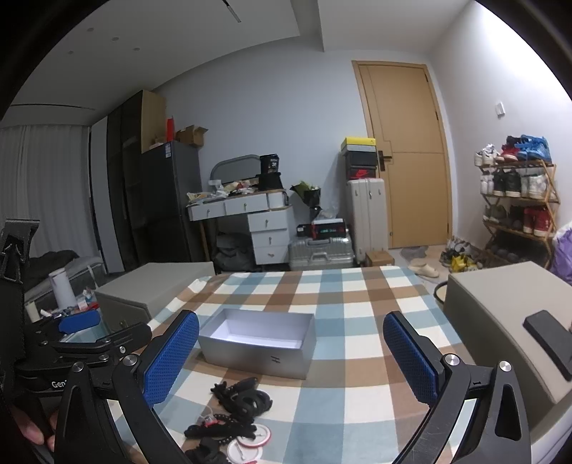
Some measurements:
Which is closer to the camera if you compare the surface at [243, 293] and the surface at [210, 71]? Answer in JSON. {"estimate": "surface at [243, 293]"}
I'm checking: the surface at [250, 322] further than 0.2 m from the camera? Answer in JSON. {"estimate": true}
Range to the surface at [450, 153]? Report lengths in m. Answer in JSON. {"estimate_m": 1.78}
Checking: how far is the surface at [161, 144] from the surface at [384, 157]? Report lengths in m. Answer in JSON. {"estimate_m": 2.31}
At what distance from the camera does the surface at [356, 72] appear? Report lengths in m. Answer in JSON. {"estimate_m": 1.73}
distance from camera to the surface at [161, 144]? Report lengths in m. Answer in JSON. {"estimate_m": 1.81}
